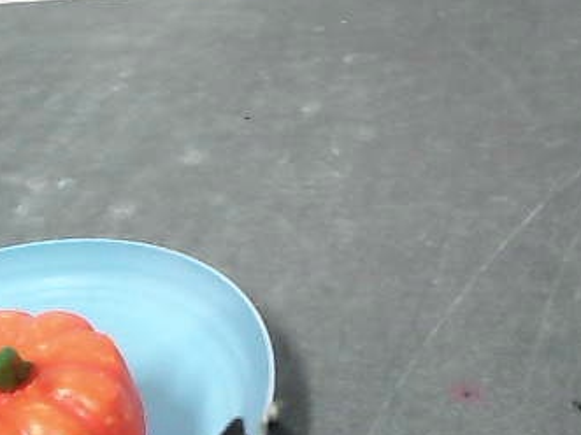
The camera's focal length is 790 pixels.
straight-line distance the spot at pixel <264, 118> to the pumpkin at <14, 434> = 323mm.
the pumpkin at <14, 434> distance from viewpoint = 214mm.
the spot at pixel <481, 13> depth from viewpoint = 626mm.
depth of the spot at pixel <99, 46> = 660mm.
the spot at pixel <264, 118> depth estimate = 506mm.
